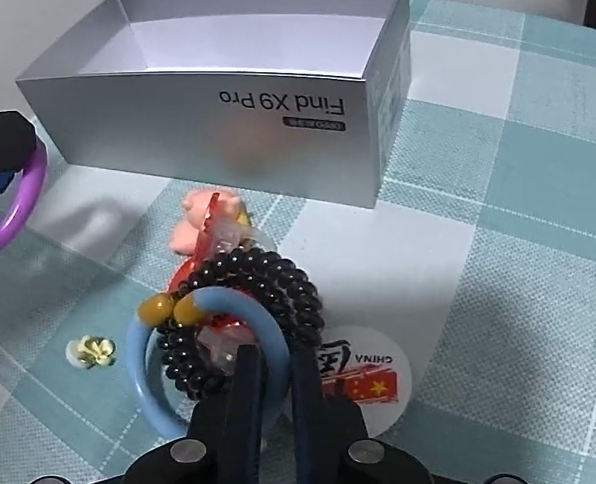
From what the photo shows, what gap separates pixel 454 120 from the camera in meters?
0.210

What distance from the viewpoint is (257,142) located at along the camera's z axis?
0.176 m

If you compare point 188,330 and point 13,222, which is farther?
point 188,330

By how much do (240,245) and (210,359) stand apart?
0.146ft

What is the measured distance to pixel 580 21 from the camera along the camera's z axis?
37.80 inches

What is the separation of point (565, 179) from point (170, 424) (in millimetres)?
184

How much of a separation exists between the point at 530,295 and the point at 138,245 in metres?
0.162

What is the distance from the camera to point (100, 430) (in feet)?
0.477

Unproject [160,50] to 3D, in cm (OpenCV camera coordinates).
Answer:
(-8.8, -12.5, 27.1)

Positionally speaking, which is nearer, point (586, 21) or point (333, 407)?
point (333, 407)

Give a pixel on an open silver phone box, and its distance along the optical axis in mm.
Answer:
(206, 126), 178 mm

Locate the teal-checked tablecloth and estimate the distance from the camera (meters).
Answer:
(526, 245), 0.162 meters

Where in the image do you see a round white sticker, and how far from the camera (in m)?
[370, 379], 0.137 m

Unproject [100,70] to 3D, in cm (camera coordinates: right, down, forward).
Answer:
(-12.0, -10.5, 24.8)

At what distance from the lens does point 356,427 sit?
0.087 metres

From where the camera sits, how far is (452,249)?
0.168 m

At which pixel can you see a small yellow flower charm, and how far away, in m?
(91, 351), 0.161 m

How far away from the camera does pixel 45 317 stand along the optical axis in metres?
0.179

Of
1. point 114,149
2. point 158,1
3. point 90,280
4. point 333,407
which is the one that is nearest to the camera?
point 333,407

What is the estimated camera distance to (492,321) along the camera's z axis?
5.82 inches
